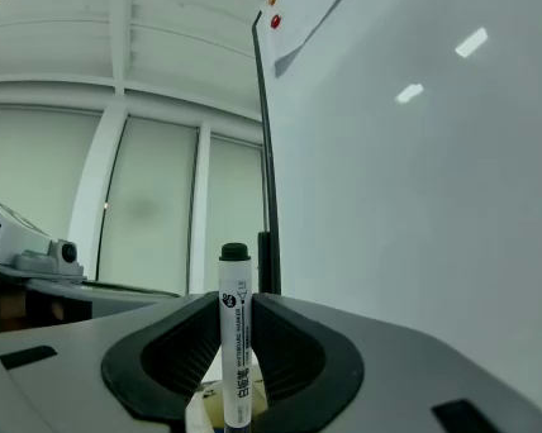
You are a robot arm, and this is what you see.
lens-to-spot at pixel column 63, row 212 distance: 1068 millimetres
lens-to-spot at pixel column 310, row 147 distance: 202 millimetres
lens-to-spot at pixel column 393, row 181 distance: 126 millimetres
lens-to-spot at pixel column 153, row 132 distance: 1546 millimetres
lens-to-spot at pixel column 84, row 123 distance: 1187 millimetres
